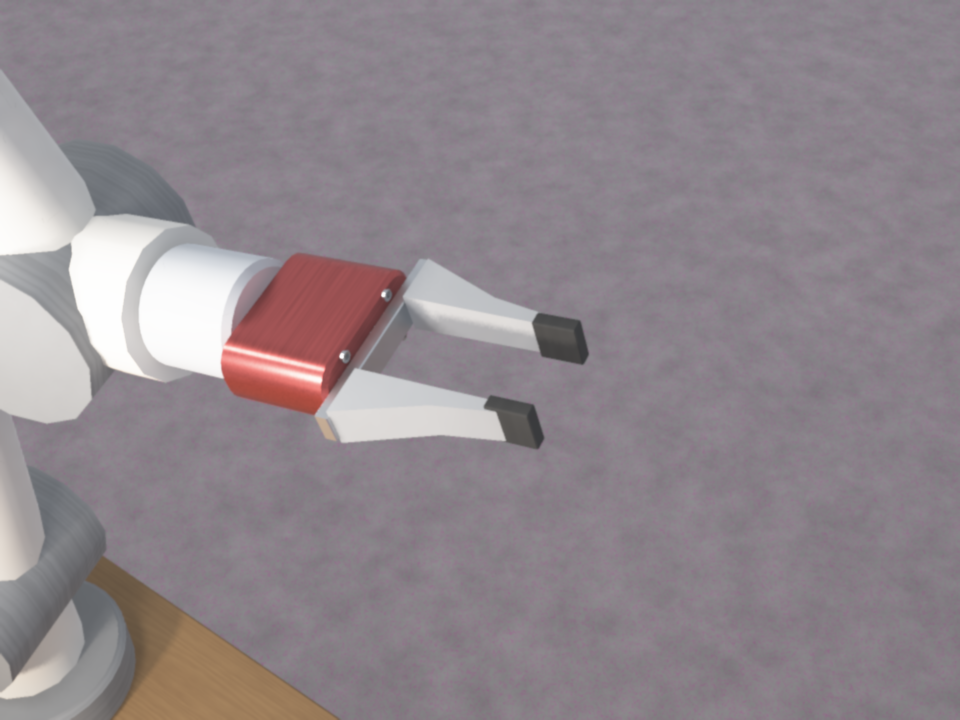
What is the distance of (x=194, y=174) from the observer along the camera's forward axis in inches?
111.46

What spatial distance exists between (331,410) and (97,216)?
162mm

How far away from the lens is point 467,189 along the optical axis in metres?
2.76

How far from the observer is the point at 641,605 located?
1.96m

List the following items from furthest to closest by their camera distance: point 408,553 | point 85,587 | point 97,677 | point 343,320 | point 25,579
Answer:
point 408,553
point 85,587
point 97,677
point 25,579
point 343,320

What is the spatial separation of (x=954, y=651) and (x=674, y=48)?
178.1 centimetres

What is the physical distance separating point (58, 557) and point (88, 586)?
0.10 metres

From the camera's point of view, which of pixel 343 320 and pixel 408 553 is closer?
pixel 343 320

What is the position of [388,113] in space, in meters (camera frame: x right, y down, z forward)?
(-0.215, -0.579, 2.992)

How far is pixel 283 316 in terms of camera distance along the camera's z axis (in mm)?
510

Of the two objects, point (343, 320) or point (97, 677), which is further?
point (97, 677)

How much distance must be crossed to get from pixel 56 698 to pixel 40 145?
37.5 cm

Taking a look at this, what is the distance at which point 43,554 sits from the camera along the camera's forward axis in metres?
0.71

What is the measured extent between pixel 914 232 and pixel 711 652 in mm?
1139

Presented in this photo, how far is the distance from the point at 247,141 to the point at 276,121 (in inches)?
3.91

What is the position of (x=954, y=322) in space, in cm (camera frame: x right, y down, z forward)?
(89.6, -7.1, 240.7)

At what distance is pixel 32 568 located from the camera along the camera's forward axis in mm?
705

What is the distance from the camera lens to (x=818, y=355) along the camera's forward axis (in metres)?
2.35

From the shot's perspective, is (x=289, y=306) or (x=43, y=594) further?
(x=43, y=594)

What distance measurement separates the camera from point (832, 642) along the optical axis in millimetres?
1898

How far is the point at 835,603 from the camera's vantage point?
194.9 cm

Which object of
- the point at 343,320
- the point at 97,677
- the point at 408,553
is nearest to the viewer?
the point at 343,320

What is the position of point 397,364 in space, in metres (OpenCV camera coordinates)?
(-0.153, 0.008, 2.364)
